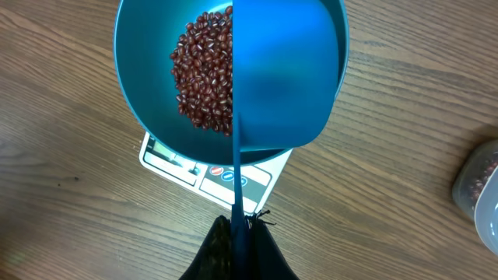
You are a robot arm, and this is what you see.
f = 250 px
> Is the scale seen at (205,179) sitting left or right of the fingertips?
Left
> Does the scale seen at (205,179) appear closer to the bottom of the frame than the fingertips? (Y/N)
N
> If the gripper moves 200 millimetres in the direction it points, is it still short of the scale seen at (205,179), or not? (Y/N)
N
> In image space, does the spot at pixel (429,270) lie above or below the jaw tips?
Below
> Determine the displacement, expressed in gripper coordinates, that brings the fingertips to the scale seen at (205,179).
48 millimetres left, 87 millimetres down, 165 millimetres forward
